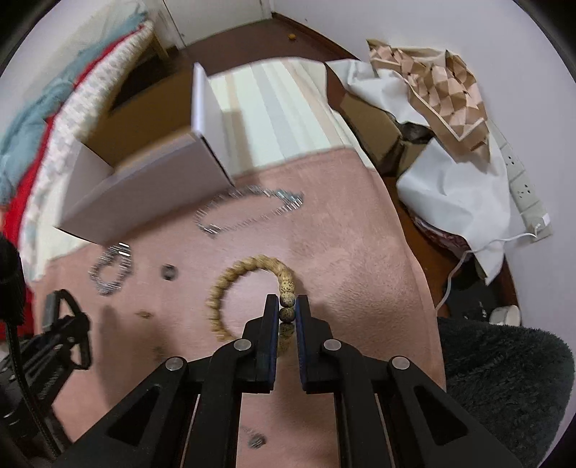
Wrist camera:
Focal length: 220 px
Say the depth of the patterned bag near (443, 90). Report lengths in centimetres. 35.8 cm
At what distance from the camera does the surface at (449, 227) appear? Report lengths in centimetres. 42.3 cm
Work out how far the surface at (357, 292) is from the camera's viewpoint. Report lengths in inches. 5.8 in
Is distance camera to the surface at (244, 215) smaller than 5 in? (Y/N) N
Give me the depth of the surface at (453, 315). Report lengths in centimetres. 49.5 cm
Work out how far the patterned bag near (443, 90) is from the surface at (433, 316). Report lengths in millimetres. 584 mm
